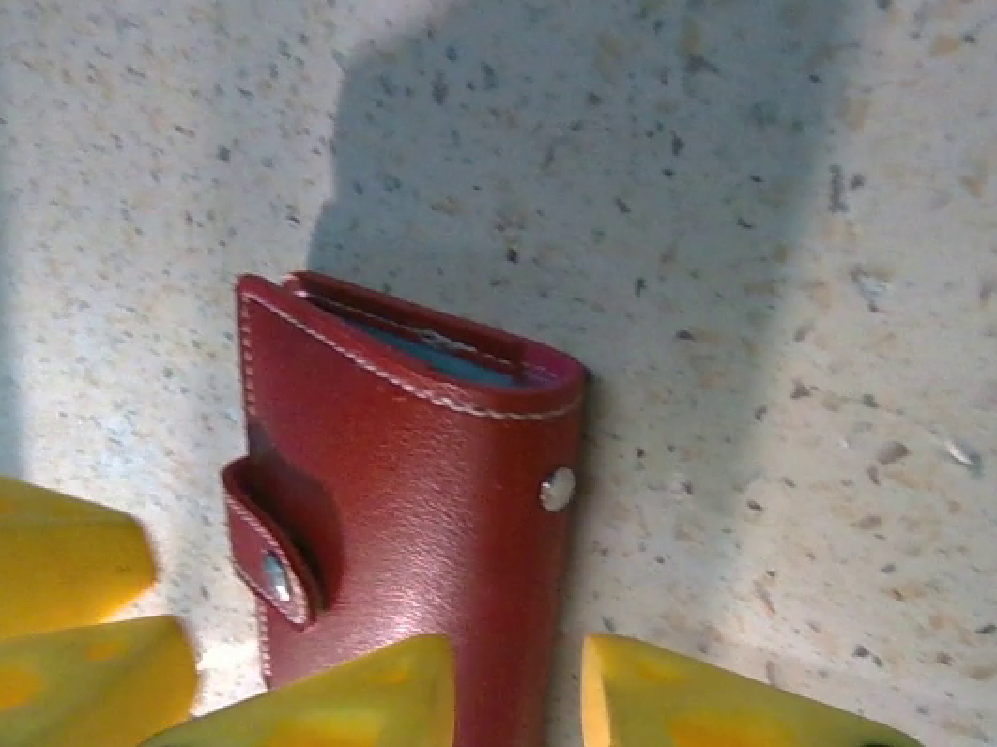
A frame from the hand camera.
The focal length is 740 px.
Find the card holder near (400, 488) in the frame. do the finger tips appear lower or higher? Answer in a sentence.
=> The finger tips are lower in the frame.
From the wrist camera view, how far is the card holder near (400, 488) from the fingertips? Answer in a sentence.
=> That's about 0.034 m.
